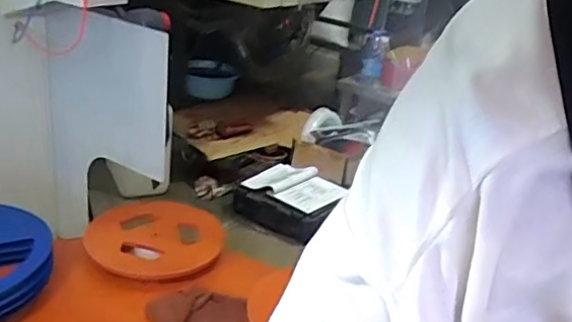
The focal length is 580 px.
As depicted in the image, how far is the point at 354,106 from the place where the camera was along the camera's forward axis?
2.771 metres

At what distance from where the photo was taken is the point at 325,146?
2.387m

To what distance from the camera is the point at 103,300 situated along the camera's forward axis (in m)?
1.012

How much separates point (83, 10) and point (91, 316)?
54.1 cm

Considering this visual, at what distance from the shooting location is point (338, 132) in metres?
2.515

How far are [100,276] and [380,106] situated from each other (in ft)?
6.779

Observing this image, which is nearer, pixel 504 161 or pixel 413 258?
pixel 504 161

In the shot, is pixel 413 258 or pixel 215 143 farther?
pixel 215 143

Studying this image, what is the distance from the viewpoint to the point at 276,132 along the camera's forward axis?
277.6cm

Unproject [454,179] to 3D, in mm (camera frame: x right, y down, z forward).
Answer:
(67, 7, 231)

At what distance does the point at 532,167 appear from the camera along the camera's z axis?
21.3 cm

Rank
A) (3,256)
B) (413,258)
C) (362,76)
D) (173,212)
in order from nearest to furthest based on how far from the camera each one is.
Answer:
1. (413,258)
2. (3,256)
3. (173,212)
4. (362,76)

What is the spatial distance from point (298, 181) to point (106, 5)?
139.1 centimetres

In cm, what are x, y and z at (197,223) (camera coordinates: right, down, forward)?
(-18.7, 13.1, 122.3)

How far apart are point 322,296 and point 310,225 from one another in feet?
6.128

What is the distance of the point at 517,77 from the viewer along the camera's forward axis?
211 millimetres

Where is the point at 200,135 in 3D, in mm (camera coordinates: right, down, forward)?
(-385, -116, 2612)

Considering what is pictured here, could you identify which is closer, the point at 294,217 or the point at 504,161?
the point at 504,161

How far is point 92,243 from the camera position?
1107 mm

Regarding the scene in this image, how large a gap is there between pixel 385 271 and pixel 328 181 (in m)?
2.153

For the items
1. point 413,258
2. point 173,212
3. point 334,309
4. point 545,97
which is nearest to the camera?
point 545,97

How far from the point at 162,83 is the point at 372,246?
4.390 ft

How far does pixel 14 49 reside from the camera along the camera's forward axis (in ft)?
3.832
